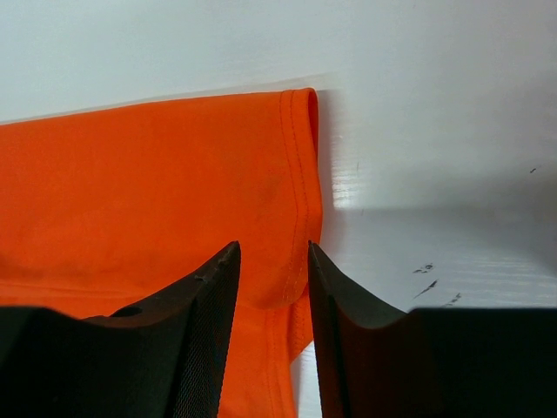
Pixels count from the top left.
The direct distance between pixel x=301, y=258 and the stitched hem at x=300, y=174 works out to 5 cm.
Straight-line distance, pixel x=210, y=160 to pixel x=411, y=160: 12 cm.
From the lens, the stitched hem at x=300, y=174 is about 20 cm away.
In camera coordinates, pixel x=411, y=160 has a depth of 19 cm.
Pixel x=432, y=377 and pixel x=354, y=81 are 18 cm apart.
